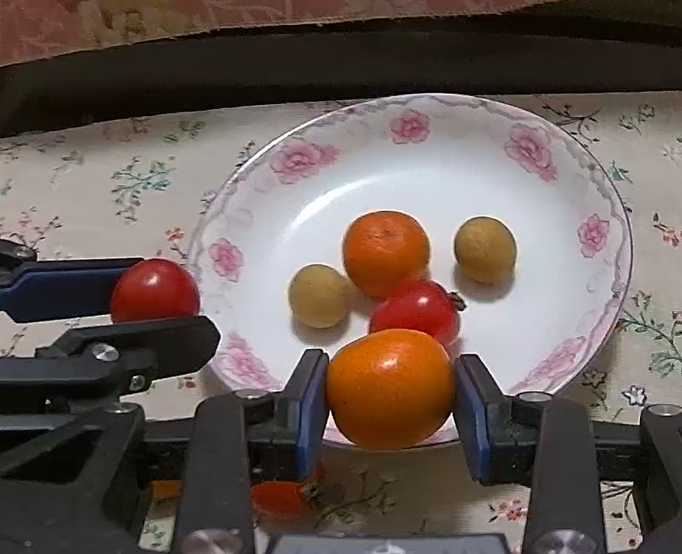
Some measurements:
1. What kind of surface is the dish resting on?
It rests on a light-coloured cloth or covering that is spread out flat.
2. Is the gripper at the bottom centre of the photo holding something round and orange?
Yes, it is holding a round orange fruit between its jaws.
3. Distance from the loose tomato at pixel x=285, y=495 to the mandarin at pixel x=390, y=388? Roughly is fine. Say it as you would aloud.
eighty-four millimetres
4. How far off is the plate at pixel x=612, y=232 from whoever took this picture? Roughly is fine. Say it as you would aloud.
two hundred nineteen millimetres
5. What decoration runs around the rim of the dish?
The rim is decorated with pink flowers.
